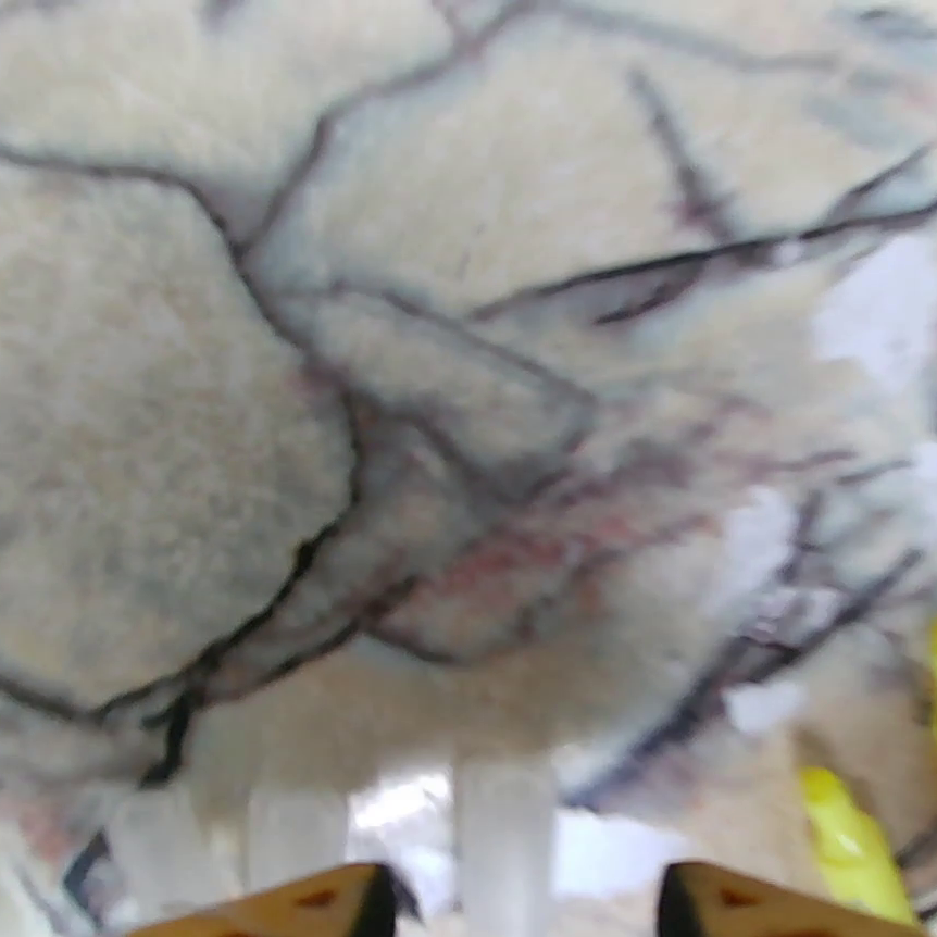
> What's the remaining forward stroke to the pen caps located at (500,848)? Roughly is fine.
Approx. 17 millimetres.
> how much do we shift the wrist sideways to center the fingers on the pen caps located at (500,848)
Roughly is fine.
Probably 1 millimetre to the right.
